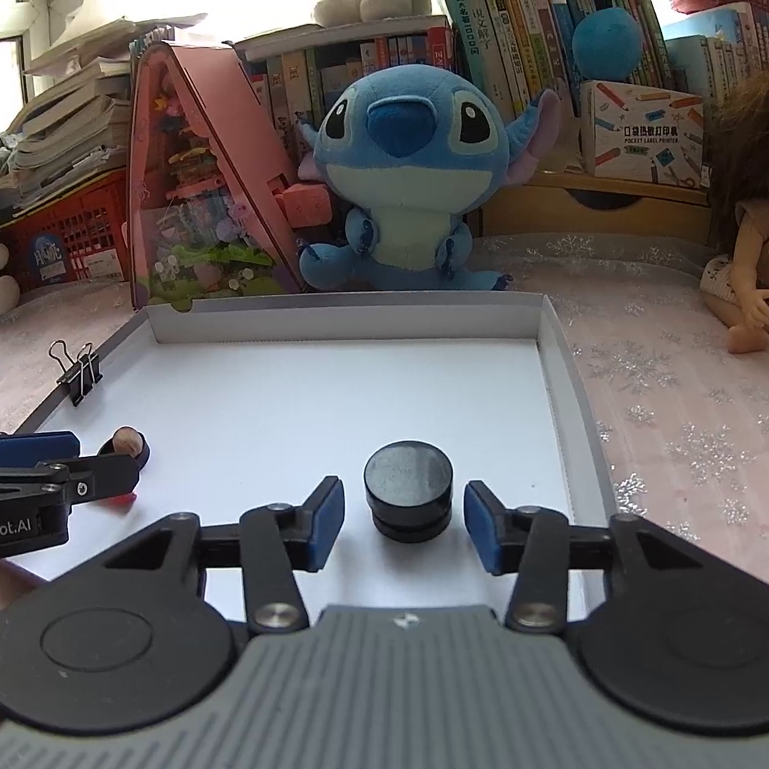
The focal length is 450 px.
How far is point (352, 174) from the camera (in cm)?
29.3
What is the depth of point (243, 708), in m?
0.04
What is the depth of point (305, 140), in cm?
35.0
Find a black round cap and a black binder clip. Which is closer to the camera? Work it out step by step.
Black round cap: at (408, 478), depth ≈ 16.1 cm
Black binder clip: at (80, 373), depth ≈ 23.6 cm
Comparison: 16.1 < 23.6
Answer: black round cap
